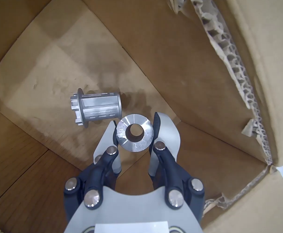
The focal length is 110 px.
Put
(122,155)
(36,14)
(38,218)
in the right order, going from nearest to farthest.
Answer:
(38,218)
(36,14)
(122,155)

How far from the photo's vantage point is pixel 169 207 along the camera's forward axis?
6.2 centimetres

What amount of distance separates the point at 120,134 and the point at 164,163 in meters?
0.05

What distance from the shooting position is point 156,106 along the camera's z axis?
0.748ft

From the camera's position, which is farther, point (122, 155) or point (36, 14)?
point (122, 155)

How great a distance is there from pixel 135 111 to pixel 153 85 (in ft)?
0.20

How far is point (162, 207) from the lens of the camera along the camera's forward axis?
2.44 inches

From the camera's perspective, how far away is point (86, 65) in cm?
18.3

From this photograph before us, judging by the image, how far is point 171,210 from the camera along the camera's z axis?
0.06 metres

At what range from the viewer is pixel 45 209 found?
0.409 feet

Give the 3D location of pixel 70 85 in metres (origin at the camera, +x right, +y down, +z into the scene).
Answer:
(-0.121, -0.052, 0.186)

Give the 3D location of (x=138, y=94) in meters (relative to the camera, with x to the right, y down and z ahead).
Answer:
(-0.007, -0.039, 0.214)

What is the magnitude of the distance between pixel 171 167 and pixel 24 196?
173mm

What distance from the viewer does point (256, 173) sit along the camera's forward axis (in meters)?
0.10

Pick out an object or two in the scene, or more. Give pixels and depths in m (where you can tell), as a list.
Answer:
- flange [96,107]: 0.157 m
- box [203,86]

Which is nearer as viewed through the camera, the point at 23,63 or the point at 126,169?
the point at 23,63

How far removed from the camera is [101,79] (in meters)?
0.19

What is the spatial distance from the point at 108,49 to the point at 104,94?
82 mm
